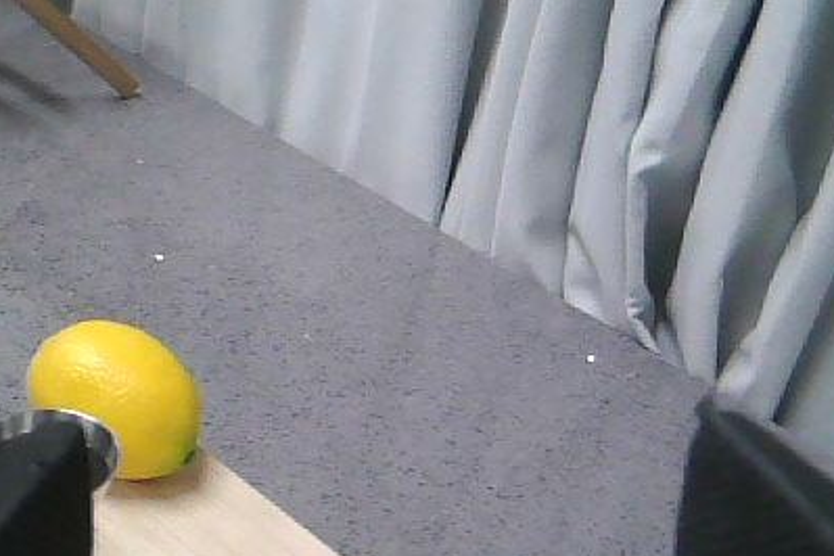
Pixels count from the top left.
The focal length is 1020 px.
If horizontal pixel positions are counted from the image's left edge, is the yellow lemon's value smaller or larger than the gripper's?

Smaller

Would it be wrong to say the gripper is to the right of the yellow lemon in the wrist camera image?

No

